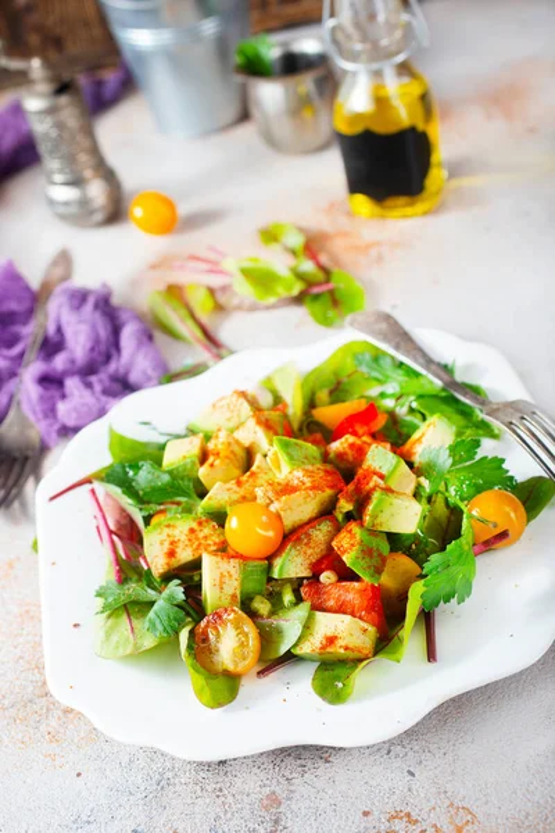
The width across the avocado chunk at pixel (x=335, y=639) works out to 0.018 m.
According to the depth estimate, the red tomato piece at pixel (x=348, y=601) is 0.583 m from the camera.
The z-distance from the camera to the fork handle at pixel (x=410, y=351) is 0.685 m.
